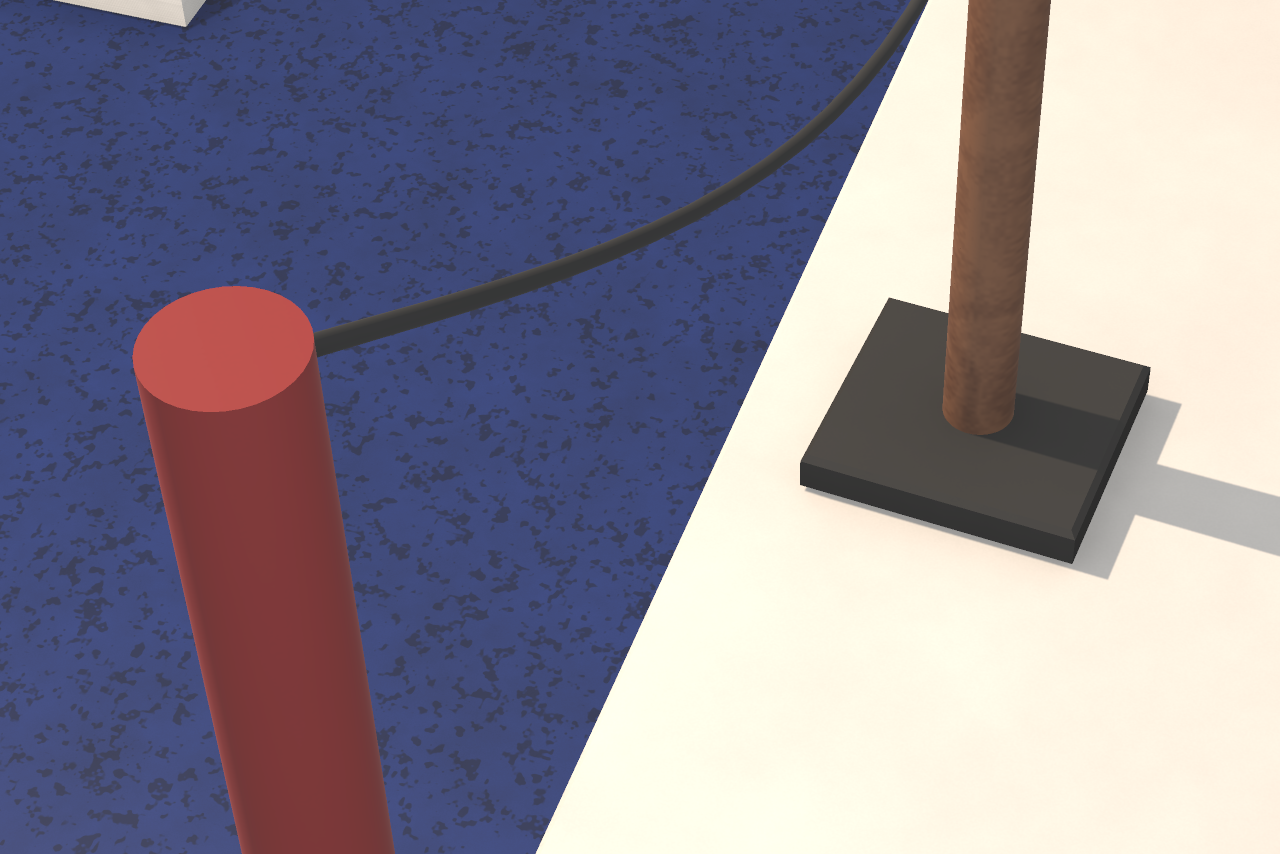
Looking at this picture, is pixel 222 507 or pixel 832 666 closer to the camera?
pixel 222 507

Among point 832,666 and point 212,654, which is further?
point 832,666

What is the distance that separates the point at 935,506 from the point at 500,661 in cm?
85.9

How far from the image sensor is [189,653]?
5.688 feet

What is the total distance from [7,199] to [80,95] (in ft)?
0.402

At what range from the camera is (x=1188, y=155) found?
1019 millimetres

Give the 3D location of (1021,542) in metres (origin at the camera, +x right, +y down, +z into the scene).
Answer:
(0.119, 0.036, 0.884)

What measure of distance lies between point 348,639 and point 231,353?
0.194 feet

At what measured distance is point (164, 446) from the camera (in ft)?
1.301

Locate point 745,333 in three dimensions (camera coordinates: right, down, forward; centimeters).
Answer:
(7.1, -6.3, 191.6)

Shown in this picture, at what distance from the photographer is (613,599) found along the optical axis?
5.753 feet

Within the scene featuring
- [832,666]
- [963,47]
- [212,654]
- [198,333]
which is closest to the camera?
[198,333]

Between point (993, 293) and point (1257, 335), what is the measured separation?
137mm

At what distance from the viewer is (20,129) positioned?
2093 mm

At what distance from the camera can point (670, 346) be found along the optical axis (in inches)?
75.19

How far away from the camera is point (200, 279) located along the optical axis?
197.1cm

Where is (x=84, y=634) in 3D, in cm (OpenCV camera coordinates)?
(-34.3, 12.8, 174.7)

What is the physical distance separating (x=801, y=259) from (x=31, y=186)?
56.1 centimetres

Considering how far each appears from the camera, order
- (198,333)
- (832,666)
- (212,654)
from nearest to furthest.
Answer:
1. (198,333)
2. (212,654)
3. (832,666)

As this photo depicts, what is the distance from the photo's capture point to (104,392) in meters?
1.896

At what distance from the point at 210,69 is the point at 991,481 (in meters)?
1.351

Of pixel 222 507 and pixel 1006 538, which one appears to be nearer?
pixel 222 507

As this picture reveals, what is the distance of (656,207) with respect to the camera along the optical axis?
2.009m
